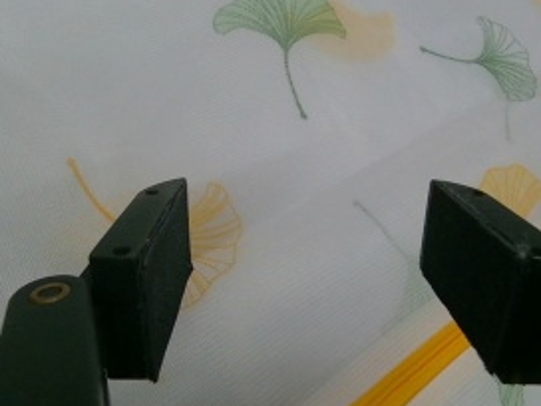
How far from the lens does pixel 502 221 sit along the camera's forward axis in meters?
0.08

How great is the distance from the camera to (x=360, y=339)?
154 mm

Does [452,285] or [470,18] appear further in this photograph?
[470,18]

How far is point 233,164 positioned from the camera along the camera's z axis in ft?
0.53

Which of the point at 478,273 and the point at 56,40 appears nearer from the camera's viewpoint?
the point at 478,273

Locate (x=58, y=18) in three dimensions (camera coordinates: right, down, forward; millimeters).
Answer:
(-81, -70, 163)

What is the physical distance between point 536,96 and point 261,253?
15.6 cm

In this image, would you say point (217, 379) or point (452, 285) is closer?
point (452, 285)

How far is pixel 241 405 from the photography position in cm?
13.9

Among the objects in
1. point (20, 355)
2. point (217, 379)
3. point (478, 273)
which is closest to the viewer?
point (20, 355)

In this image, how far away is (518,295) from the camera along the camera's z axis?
7.2cm

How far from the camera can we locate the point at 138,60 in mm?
166

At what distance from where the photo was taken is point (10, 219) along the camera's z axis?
139mm

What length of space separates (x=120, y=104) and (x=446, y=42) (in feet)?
0.50

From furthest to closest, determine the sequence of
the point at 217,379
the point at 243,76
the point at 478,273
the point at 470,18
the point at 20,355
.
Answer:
the point at 470,18 → the point at 243,76 → the point at 217,379 → the point at 478,273 → the point at 20,355

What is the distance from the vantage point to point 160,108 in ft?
0.53

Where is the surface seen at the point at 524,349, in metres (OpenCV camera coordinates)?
(0.044, 0.025, 0.075)

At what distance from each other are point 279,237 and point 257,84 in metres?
0.06

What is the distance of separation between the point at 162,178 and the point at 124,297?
86 mm

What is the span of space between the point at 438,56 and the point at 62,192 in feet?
0.56

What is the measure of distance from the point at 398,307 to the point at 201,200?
3.26 inches

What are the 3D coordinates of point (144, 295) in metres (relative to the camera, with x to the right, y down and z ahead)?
(-0.022, 0.016, 0.073)

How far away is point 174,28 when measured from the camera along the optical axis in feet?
0.57
